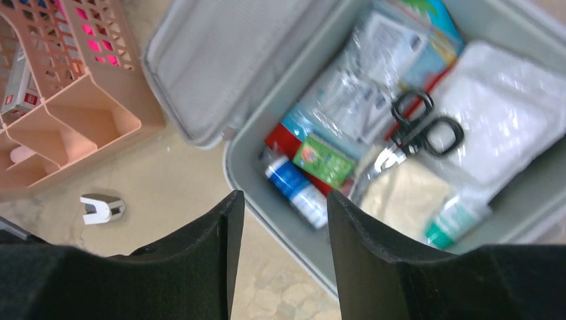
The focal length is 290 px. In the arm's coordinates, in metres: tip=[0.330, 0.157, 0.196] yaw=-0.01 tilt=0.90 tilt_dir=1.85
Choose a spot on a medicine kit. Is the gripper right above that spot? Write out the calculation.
Medicine kit: at (294, 90)
Going straight down, the gripper lands at: (336, 173)
Error right in the image ≈ -0.038 m
Error up in the image ≈ 0.079 m
Image right, in the arm's axes = (cos(yaw), sin(yaw)) = (cos(-0.01), sin(-0.01)) = (1.000, -0.010)
Image up, in the arm's axes = (-sin(yaw), cos(yaw)) = (0.010, 1.000)
Move = error right × image right + error up × image up = -0.038 × (1.000, -0.010) + 0.079 × (0.010, 1.000) = (-0.037, 0.079) m
New position = tip + move = (0.330, 0.157) + (-0.037, 0.079) = (0.293, 0.236) m
Length of the move = √((-0.037)² + 0.079²) = 0.087 m
Lined up (within 0.02 m)? 0.087 ≥ 0.02, so no
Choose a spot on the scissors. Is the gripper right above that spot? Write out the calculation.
Scissors: at (409, 140)
Going straight down, the gripper lands at: (336, 173)
Error right in the image ≈ 0.066 m
Error up in the image ≈ 0.031 m
Image right, in the arm's axes = (cos(yaw), sin(yaw)) = (cos(-0.01), sin(-0.01)) = (1.000, -0.010)
Image up, in the arm's axes = (-sin(yaw), cos(yaw)) = (0.010, 1.000)
Move = error right × image right + error up × image up = 0.066 × (1.000, -0.010) + 0.031 × (0.010, 1.000) = (0.066, 0.030) m
New position = tip + move = (0.330, 0.157) + (0.066, 0.030) = (0.396, 0.187) m
Length of the move = √(0.066² + 0.030²) = 0.072 m
Lined up (within 0.02 m)? 0.072 ≥ 0.02, so no
